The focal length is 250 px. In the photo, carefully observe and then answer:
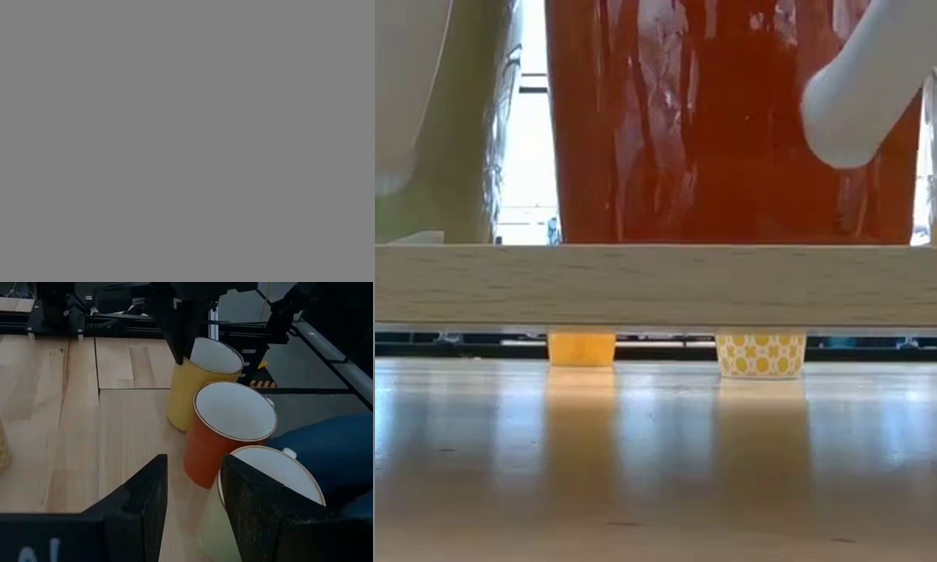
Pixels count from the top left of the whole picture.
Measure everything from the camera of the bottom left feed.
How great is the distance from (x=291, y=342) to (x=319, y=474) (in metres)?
2.459

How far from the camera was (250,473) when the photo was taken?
0.086 metres

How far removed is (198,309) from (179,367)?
7.8 cm

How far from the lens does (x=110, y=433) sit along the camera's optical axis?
1.235ft

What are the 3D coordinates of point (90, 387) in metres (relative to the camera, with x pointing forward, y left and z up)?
(0.494, 0.192, 0.069)

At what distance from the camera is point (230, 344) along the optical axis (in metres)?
0.726

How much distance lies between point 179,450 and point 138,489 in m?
0.310

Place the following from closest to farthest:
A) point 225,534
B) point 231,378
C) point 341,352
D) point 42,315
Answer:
1. point 225,534
2. point 231,378
3. point 42,315
4. point 341,352

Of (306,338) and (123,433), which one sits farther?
(306,338)

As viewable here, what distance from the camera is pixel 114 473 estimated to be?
333 millimetres

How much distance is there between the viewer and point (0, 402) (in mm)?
427

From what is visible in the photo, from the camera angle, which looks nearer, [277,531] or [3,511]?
[277,531]

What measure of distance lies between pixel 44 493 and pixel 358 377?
2.834m

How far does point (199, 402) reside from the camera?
0.285m

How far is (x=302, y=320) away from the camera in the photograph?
3140 mm

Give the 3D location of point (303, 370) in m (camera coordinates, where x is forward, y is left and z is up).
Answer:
(2.372, -1.080, 0.471)

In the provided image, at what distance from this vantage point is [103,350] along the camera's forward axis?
1.917ft
